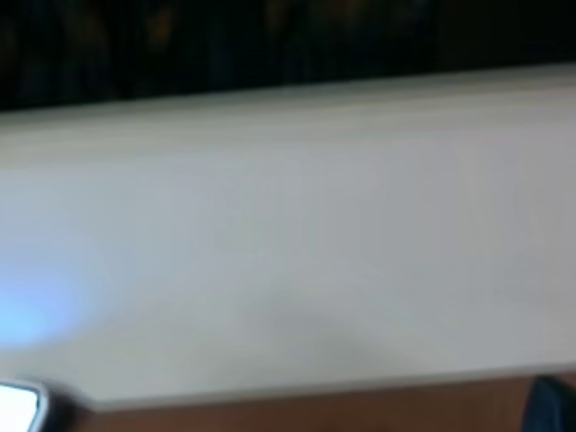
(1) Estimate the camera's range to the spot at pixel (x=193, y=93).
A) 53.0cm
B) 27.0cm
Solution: A
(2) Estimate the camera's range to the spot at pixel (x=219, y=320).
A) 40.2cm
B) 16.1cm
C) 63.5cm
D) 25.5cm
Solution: C
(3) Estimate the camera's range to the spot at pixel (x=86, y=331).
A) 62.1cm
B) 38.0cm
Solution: A
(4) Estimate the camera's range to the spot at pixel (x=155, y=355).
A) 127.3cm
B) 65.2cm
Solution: B
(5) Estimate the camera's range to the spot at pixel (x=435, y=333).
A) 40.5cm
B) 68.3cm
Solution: B
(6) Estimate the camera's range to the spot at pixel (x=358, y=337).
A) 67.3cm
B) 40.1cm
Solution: A
